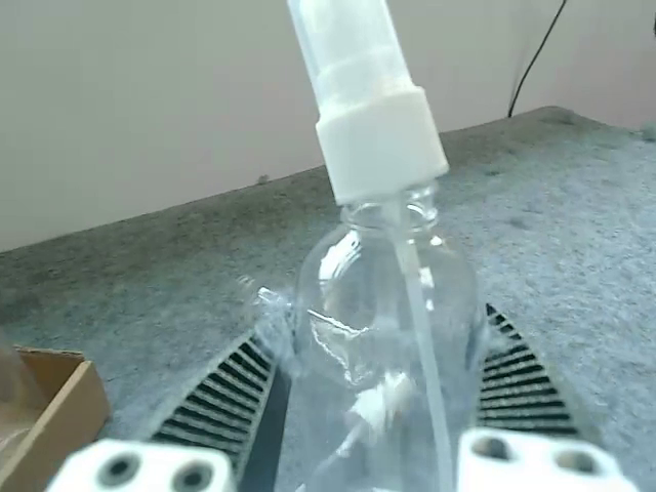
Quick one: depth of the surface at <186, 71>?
about 41.0 centimeters

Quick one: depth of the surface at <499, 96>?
about 60.3 centimeters

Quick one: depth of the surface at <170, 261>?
about 38.1 centimeters

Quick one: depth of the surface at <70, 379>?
about 22.6 centimeters

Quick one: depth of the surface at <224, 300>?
about 33.8 centimeters

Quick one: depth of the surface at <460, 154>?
about 53.8 centimeters

